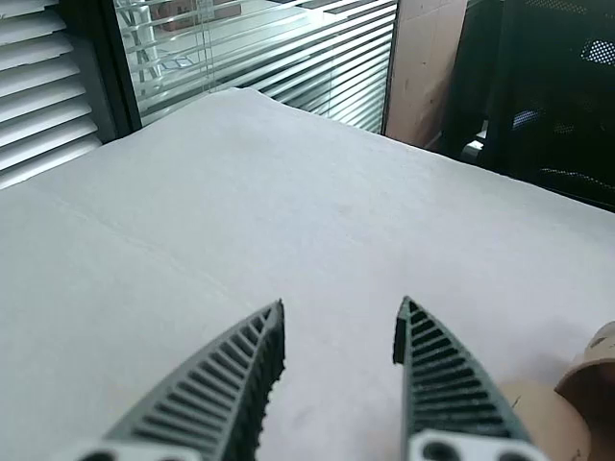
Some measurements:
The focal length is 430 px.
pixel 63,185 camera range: 44 cm.
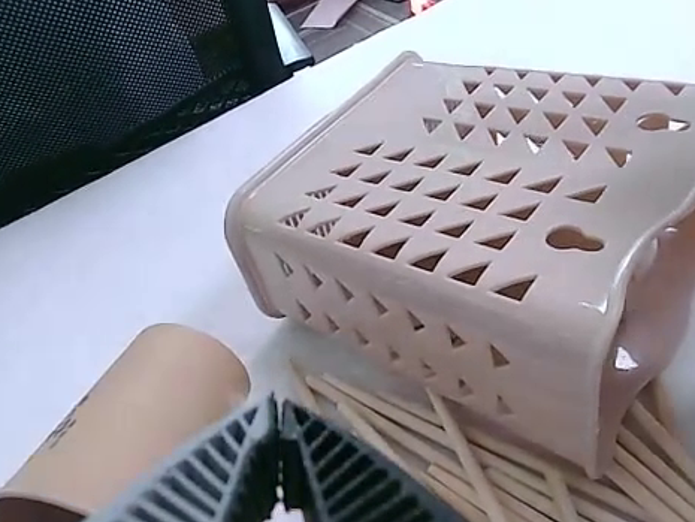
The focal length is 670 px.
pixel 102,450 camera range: 21 cm.
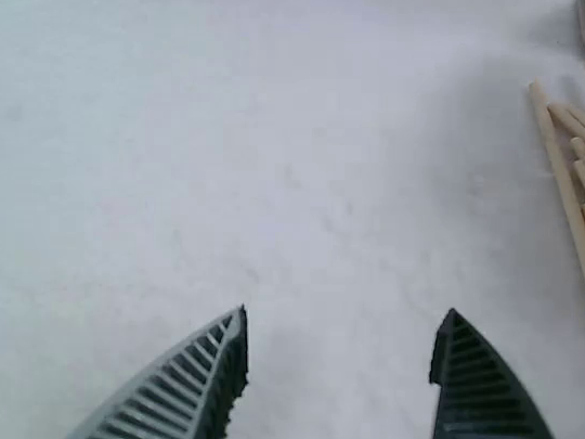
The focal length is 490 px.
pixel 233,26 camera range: 33 cm.
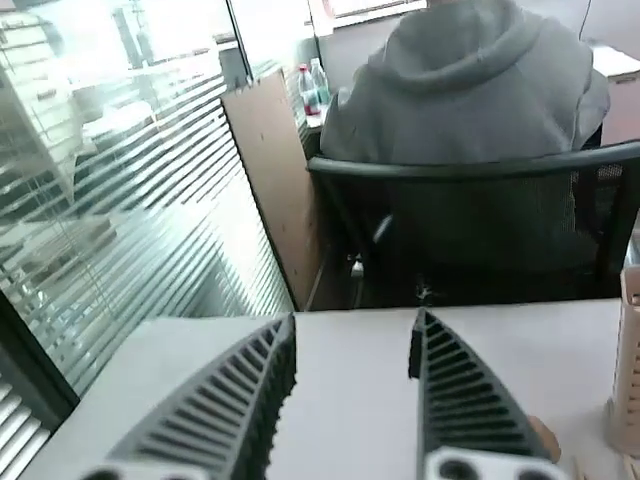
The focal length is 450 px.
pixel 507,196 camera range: 75 cm.
